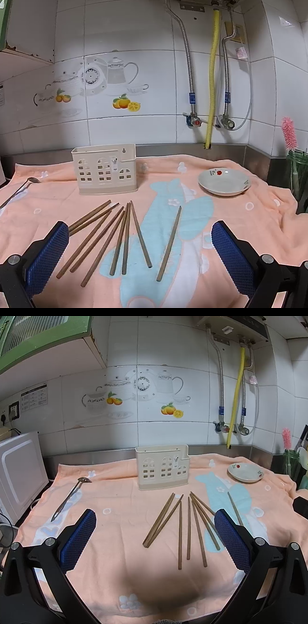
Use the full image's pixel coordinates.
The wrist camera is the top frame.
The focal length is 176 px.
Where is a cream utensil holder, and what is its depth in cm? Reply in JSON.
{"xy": [105, 168], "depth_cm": 51.5}
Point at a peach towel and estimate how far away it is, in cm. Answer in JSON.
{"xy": [238, 219], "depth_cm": 38.0}
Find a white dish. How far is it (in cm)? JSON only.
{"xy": [224, 182], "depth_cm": 55.6}
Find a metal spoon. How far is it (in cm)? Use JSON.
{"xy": [33, 180], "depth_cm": 59.9}
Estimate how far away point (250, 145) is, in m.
0.61
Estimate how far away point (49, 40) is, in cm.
44.6
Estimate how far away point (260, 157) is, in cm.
52.9
